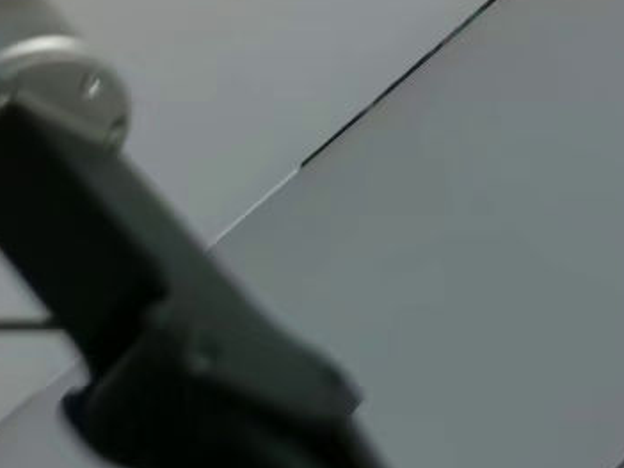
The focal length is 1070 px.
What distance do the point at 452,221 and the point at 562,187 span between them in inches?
3.25

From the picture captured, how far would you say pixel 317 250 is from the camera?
2.726 ft

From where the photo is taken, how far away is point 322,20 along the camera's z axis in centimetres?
85.9

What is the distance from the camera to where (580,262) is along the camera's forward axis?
716mm

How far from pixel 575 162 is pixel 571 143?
0.021m

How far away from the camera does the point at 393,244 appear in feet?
2.628

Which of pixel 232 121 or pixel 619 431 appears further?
pixel 232 121

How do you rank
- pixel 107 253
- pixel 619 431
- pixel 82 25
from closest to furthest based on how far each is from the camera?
pixel 107 253
pixel 619 431
pixel 82 25

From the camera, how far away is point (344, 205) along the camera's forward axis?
0.852m

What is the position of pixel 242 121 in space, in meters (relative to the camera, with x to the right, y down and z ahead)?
(-0.054, -0.088, 0.856)

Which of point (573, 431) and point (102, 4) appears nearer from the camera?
point (573, 431)

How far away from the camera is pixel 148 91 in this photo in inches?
31.54

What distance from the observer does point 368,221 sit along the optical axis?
830 millimetres

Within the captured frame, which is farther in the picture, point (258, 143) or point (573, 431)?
point (258, 143)

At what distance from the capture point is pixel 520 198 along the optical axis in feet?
2.562

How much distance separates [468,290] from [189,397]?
1.908 ft

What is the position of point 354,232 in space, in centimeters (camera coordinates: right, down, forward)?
(3.3, -0.1, 82.7)

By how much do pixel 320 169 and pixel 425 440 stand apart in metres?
0.296

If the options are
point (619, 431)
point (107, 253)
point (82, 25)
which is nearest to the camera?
point (107, 253)

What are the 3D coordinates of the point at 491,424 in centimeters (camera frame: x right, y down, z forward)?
(11.1, 11.7, 65.6)

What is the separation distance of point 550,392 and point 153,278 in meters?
0.504

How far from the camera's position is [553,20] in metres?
0.903

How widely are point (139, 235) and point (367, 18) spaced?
0.710 meters
